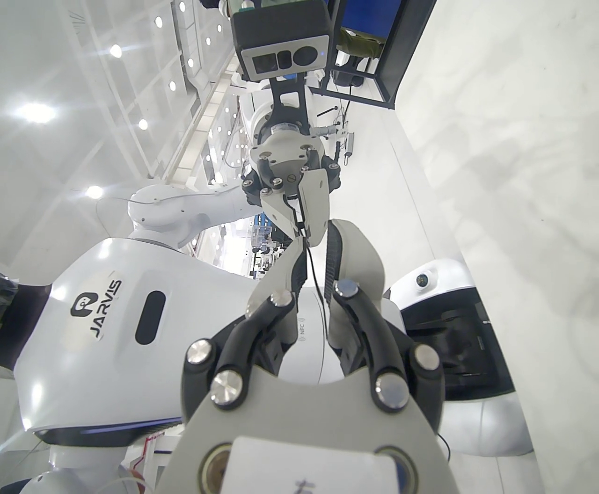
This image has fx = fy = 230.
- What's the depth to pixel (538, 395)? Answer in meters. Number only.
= 0.186
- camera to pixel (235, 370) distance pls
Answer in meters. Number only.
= 0.061
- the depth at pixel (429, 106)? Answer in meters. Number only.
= 0.383
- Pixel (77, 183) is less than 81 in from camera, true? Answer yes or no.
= no
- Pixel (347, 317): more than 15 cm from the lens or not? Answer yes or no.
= no
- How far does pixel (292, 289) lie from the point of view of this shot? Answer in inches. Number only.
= 3.8
